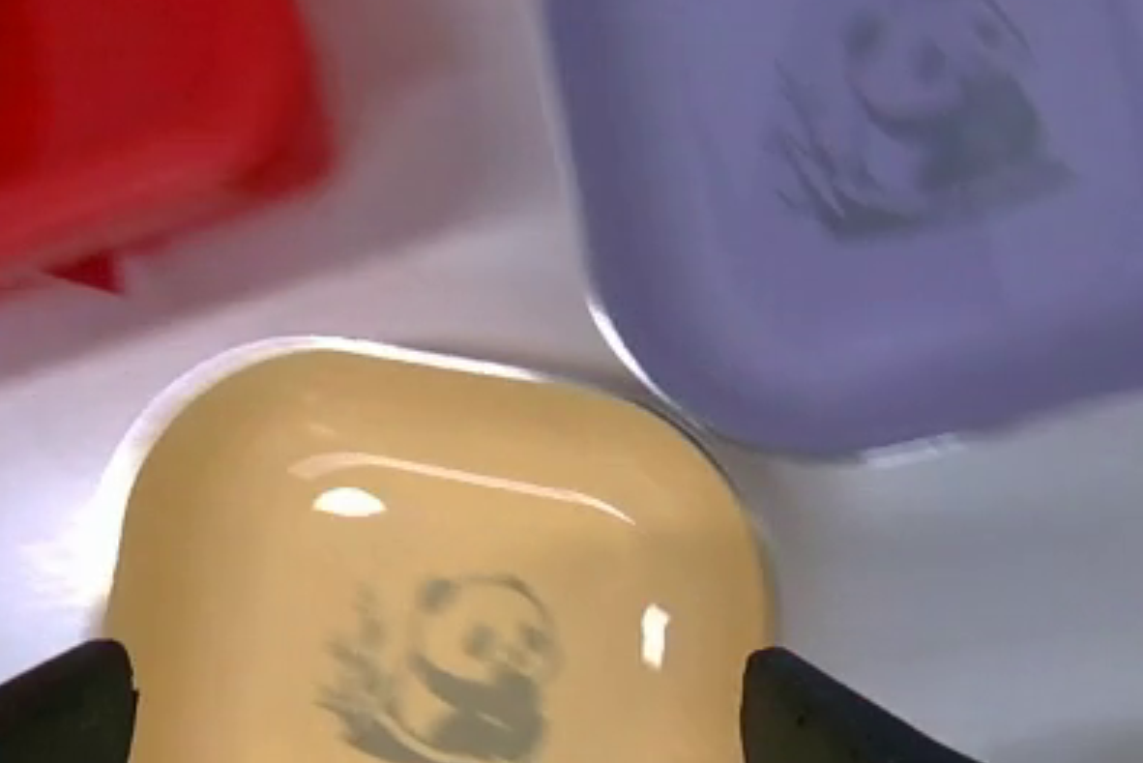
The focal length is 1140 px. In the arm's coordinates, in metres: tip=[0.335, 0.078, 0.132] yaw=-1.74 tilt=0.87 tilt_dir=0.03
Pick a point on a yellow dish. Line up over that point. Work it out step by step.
Yellow dish: at (439, 607)
Spot straight below the gripper: (566, 598)
Gap right in the picture ≈ -0.030 m
Gap up in the picture ≈ -0.003 m
Picture right, in the arm's axes = (cos(yaw), sin(yaw)) = (cos(-1.74), sin(-1.74)) = (-0.168, -0.986)
Picture up, in the arm's axes = (-sin(yaw), cos(yaw)) = (0.986, -0.168)
Move = gap right · picture right + gap up · picture up = -0.030 · (-0.168, -0.986) + (-0.003) · (0.986, -0.168) = (0.002, 0.030) m
Goal = tip + move = (0.335, 0.078) + (0.002, 0.030) = (0.337, 0.108) m
Distance to move = √(0.002² + 0.030²) = 0.030 m
Lined up to begin with (within 0.02 m)? 0.030 ≥ 0.02, so no
